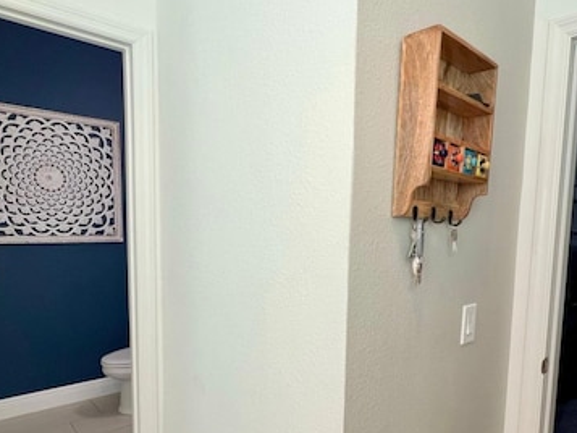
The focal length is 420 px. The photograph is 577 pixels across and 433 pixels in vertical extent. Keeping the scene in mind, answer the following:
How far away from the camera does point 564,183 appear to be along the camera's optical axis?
1309 millimetres

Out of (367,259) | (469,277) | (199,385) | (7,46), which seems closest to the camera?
(367,259)

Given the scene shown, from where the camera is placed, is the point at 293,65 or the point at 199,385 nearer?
the point at 293,65

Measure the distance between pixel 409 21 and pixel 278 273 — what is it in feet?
2.15

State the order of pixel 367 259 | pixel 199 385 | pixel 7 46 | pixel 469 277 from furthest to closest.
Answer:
pixel 7 46 > pixel 199 385 > pixel 469 277 > pixel 367 259

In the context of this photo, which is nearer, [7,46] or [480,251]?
[480,251]

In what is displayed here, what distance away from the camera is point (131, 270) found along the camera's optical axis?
1.68 m

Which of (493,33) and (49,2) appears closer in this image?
(493,33)

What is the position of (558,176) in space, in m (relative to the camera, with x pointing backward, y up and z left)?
(-1.29, 0.13, -0.88)

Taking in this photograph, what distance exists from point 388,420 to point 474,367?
43 centimetres

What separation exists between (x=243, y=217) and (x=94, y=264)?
2.46 m

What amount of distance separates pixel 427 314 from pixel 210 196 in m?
0.74

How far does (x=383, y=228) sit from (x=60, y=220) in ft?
9.17

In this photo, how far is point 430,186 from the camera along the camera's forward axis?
102cm

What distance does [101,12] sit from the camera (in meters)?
1.59

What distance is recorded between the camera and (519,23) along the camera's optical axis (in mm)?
1315

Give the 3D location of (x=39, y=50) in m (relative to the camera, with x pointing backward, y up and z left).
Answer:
(-3.09, 1.02, 1.55)

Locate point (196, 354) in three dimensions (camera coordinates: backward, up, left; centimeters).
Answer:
(-142, -47, 30)

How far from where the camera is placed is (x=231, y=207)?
1243mm

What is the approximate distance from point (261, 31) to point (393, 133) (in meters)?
0.45

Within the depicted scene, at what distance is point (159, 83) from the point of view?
1.68 meters

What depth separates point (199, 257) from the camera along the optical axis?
140 cm

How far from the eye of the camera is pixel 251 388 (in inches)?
45.0
